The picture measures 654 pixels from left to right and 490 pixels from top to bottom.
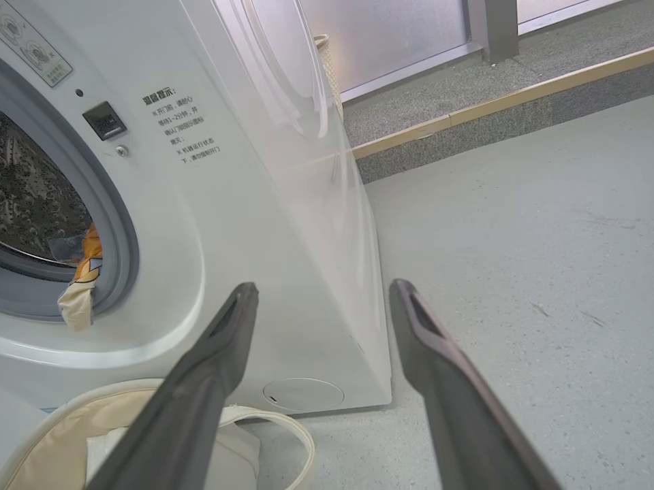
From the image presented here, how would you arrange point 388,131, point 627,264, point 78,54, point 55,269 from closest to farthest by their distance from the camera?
point 78,54
point 55,269
point 627,264
point 388,131

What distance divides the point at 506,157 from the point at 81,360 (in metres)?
0.939

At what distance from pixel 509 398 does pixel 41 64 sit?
1.904 feet

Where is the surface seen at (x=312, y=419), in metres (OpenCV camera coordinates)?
(-0.023, 0.267, 0.511)

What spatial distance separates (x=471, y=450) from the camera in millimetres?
61

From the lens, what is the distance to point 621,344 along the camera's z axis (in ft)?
1.455

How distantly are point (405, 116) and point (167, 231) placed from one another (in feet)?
2.625

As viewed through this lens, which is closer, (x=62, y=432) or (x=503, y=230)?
(x=62, y=432)

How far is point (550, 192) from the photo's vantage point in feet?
2.275

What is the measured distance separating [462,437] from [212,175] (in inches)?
8.51

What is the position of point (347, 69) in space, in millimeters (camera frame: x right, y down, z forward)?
(68, -589, 1120)

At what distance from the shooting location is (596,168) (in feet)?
2.279

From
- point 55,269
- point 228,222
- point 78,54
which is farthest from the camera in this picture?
point 55,269

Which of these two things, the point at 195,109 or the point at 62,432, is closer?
the point at 195,109

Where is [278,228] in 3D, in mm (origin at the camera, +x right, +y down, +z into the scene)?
(-38, -13, 261)

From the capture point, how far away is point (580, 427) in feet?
1.285

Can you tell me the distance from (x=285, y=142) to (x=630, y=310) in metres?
0.537

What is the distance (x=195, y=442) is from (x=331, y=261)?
262mm

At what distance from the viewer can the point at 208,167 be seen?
227mm

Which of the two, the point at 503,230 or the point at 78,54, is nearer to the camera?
the point at 78,54

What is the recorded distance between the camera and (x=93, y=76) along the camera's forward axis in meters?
0.203

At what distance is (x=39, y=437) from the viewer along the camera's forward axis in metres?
0.416

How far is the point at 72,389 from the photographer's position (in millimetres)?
481
